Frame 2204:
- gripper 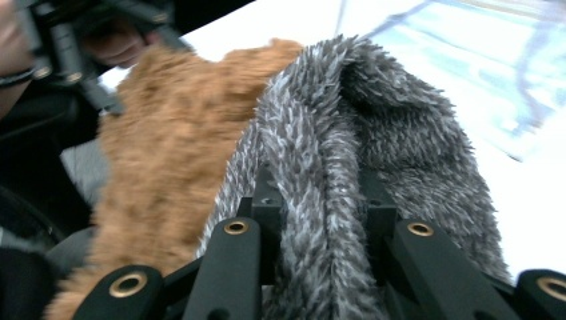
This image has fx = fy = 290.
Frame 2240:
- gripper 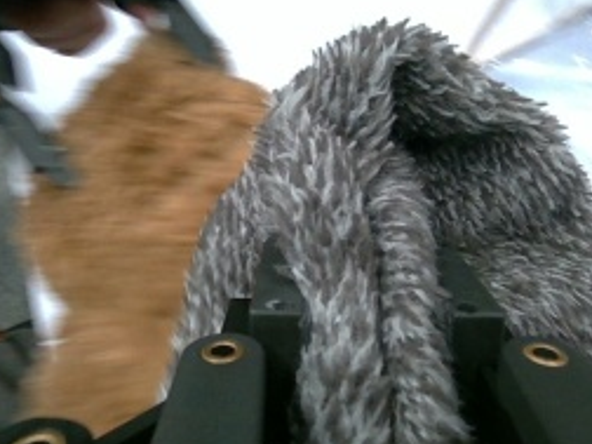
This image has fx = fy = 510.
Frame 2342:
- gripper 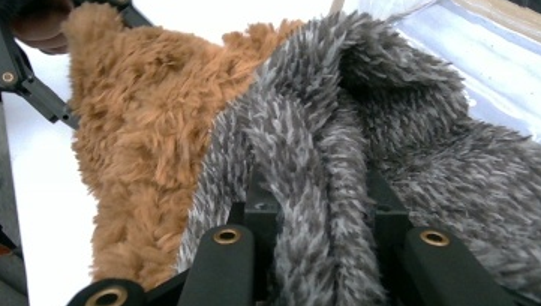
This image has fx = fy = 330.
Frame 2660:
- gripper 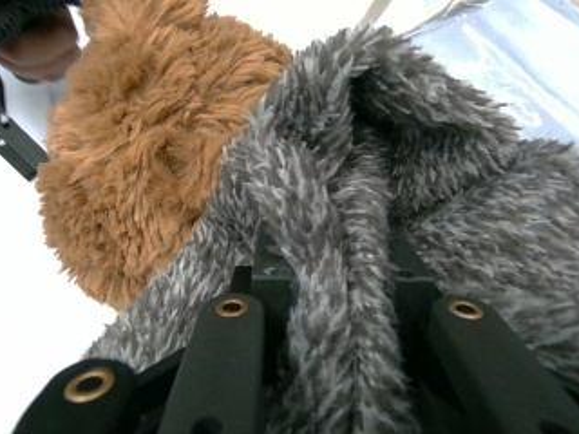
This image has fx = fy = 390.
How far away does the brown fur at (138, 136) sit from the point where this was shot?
The camera is separated from the brown fur at (138, 136) by 15.6 centimeters.

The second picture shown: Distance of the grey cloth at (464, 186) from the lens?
Relative to the camera, the grey cloth at (464, 186) sits at a depth of 10.8 centimeters.

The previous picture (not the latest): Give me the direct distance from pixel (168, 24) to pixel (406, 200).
The Euclidean distance from pixel (168, 24) to pixel (406, 200) measures 40.8 centimeters.

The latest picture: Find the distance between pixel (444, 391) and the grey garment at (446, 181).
From pixel (444, 391) to the grey garment at (446, 181) it is 5.7 centimeters.

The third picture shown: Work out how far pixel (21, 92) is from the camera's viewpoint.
The range from the camera to pixel (21, 92) is 19.1 centimeters.

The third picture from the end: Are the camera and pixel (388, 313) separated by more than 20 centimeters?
no

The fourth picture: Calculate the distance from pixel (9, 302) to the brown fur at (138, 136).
As the crow flies, pixel (9, 302) to the brown fur at (138, 136) is 13.7 centimeters.

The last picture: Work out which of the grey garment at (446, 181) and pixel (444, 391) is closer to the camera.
From the camera's viewpoint, the closer of the grey garment at (446, 181) and pixel (444, 391) is pixel (444, 391).

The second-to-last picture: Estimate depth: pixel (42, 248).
The range from the camera to pixel (42, 248) is 24.5 centimeters.

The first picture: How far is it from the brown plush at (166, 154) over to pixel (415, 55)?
Taking depth into account, the brown plush at (166, 154) and pixel (415, 55) are 31.7 centimeters apart.

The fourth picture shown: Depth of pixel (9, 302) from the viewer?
The camera depth at pixel (9, 302) is 21.5 centimeters.

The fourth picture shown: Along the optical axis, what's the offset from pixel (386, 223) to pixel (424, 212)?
The extra depth of pixel (424, 212) over pixel (386, 223) is 2.2 centimeters.

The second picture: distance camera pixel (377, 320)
The camera sees pixel (377, 320) at a depth of 7.6 centimeters.

